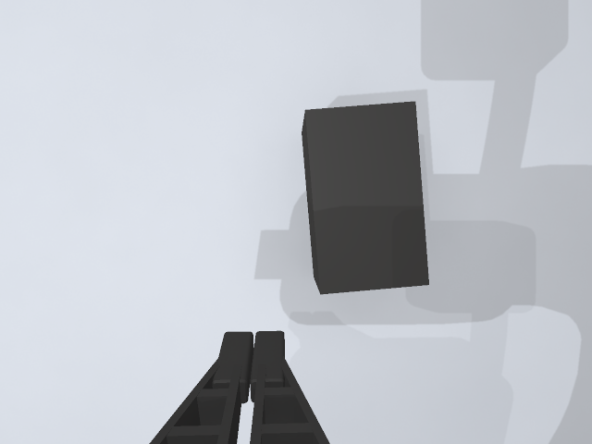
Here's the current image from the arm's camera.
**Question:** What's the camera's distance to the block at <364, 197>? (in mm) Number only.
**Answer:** 121

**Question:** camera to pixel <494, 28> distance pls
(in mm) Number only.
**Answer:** 155

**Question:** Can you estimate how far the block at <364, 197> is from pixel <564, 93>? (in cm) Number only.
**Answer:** 12

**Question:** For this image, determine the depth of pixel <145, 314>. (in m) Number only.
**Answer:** 0.15

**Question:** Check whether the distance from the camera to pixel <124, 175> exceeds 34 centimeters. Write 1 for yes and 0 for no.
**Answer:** 0

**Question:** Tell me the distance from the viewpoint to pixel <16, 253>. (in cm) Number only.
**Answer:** 15

